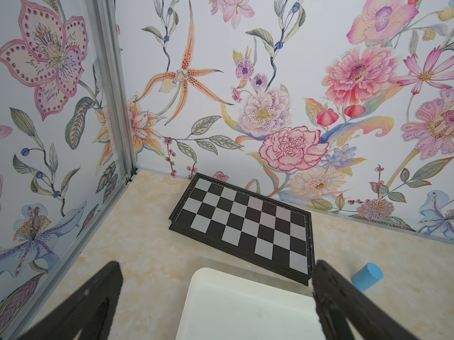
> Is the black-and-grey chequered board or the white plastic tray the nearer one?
The white plastic tray.
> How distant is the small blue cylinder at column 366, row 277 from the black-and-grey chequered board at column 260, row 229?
Roughly 8.6 inches.
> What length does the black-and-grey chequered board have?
Roughly 12.2 inches.
